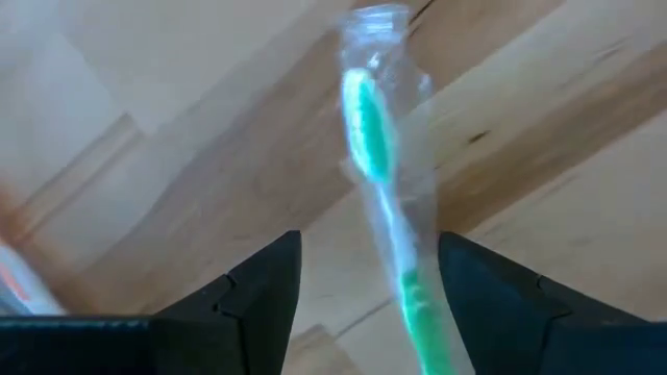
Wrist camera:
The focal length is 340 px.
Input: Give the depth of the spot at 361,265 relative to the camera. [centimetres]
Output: About 11.7 centimetres
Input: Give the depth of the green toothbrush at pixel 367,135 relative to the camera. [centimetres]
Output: About 10.3 centimetres
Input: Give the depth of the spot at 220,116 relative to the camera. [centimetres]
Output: About 11.0 centimetres
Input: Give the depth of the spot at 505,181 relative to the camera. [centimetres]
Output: About 10.8 centimetres
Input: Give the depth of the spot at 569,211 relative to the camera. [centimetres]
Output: About 10.8 centimetres
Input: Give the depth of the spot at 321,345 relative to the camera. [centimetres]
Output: About 12.5 centimetres
